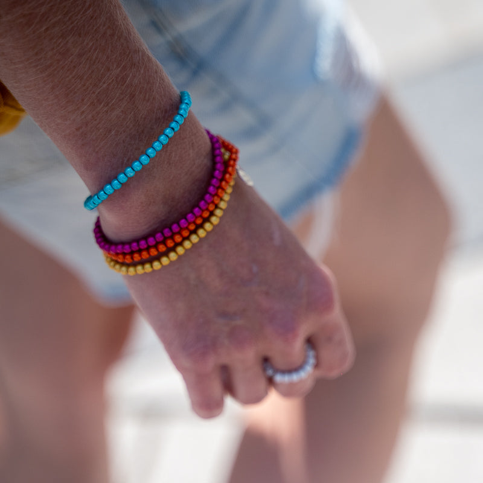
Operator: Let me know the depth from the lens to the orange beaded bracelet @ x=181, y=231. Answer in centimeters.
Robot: 35.1 centimeters
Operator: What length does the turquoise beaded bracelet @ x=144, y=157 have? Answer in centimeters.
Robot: 5.7 centimeters
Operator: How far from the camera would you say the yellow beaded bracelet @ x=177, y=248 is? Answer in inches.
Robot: 13.9 inches
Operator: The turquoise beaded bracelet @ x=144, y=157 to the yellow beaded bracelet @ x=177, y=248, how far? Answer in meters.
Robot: 0.039 meters
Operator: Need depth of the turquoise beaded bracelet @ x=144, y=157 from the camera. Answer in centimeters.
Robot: 33.8 centimeters
